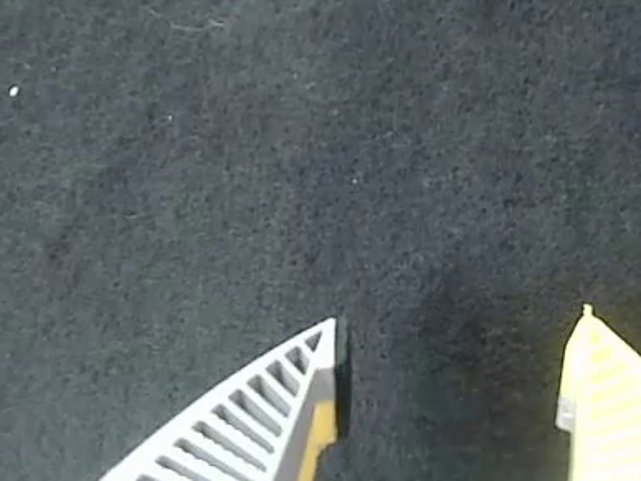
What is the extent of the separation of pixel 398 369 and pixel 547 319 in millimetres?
29

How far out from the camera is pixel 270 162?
15.0 centimetres

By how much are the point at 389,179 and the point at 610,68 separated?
4.5 cm

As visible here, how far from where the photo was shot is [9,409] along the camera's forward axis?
168 mm

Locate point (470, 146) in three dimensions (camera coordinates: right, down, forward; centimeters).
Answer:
(2.8, -1.7, 13.7)

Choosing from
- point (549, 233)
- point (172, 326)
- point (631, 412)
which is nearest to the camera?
point (631, 412)

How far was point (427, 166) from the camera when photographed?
0.458 ft

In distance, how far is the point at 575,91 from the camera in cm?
13.1

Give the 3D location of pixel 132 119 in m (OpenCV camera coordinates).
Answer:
(-0.039, -0.025, 0.160)

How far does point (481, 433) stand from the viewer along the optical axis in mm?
136

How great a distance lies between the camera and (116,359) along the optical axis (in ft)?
0.526

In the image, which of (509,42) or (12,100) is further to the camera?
(12,100)

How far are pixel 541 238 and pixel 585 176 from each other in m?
0.014

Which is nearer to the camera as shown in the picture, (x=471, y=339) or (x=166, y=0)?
(x=471, y=339)

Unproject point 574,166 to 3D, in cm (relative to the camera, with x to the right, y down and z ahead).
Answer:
(4.5, -1.3, 13.1)

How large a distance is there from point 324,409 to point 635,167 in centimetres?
6.8

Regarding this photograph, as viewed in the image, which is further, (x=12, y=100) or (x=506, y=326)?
(x=12, y=100)

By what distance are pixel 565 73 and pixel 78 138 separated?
3.98 inches

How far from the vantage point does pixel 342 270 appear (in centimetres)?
14.5

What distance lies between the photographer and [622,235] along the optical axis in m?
0.128

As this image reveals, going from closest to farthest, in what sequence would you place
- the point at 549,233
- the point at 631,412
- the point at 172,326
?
the point at 631,412
the point at 549,233
the point at 172,326

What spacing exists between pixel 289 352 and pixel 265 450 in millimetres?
20

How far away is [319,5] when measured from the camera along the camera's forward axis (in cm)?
14.7
